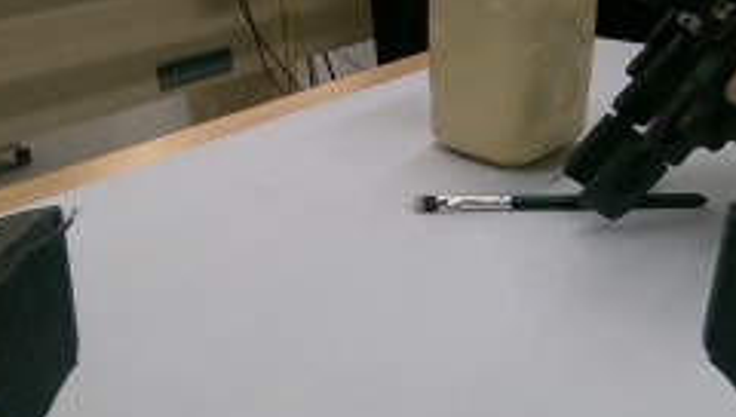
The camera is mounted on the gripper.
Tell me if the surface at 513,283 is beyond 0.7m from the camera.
no
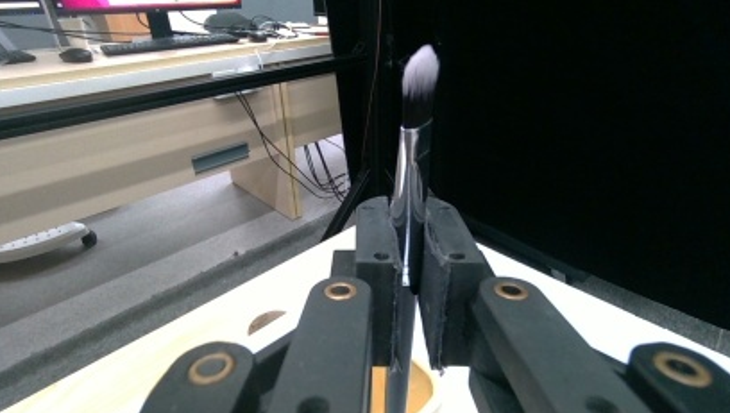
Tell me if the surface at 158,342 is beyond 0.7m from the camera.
no
